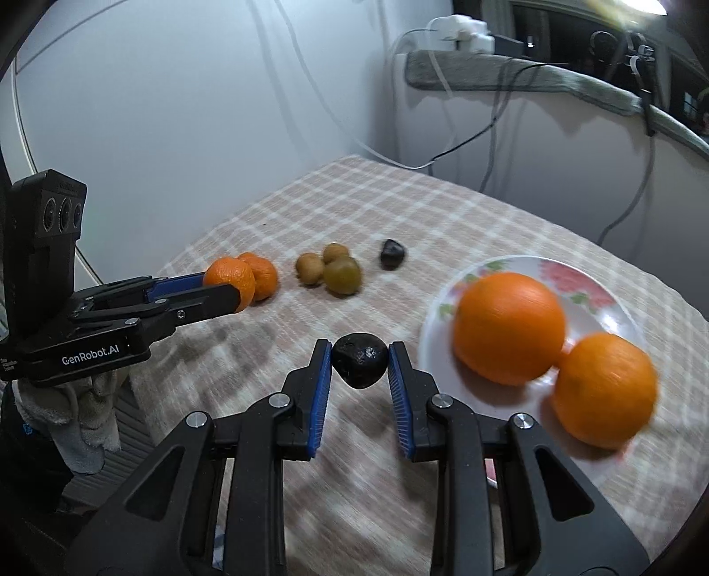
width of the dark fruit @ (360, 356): 0.023 m
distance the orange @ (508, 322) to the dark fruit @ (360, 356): 0.073 m
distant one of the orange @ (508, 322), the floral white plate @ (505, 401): The floral white plate
